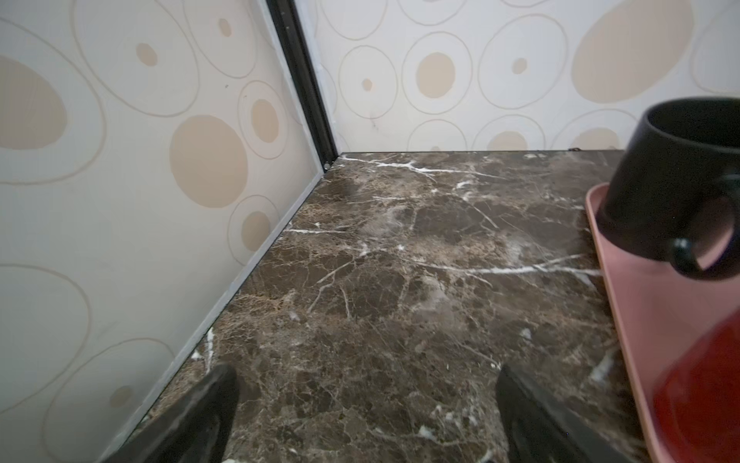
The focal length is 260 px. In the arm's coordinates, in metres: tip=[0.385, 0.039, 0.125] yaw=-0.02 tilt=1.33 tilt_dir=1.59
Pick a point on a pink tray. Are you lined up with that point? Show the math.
Pink tray: pixel (666, 307)
Where the gripper would land, going straight down: (398, 457)
Gap right in the image ≈ 0.211 m
Gap up in the image ≈ 0.069 m
Image right, in the arm's axes = (cos(yaw), sin(yaw)) = (cos(-0.02), sin(-0.02)) = (1.000, -0.020)
Image up, in the arm's axes = (-sin(yaw), cos(yaw)) = (0.020, 1.000)
Move = gap right × image right + gap up × image up = 0.211 × (1.000, -0.020) + 0.069 × (0.020, 1.000) = (0.212, 0.065) m
Goal = tip + move = (0.385, 0.039) + (0.212, 0.065) = (0.597, 0.104) m
Distance to move = √(0.212² + 0.065²) = 0.222 m
Lined up (within 0.02 m)? 0.222 ≥ 0.02, so no
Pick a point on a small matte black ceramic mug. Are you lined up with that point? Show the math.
Small matte black ceramic mug: pixel (669, 211)
Where the gripper would land, going straight down: (398, 457)
Gap right in the image ≈ 0.224 m
Gap up in the image ≈ 0.114 m
Image right, in the arm's axes = (cos(yaw), sin(yaw)) = (cos(-0.02), sin(-0.02)) = (1.000, -0.020)
Image up, in the arm's axes = (-sin(yaw), cos(yaw)) = (0.020, 1.000)
Move = gap right × image right + gap up × image up = 0.224 × (1.000, -0.020) + 0.114 × (0.020, 1.000) = (0.226, 0.110) m
Goal = tip + move = (0.385, 0.039) + (0.226, 0.110) = (0.611, 0.149) m
Distance to move = √(0.226² + 0.110²) = 0.251 m
Lined up (within 0.02 m)? 0.251 ≥ 0.02, so no
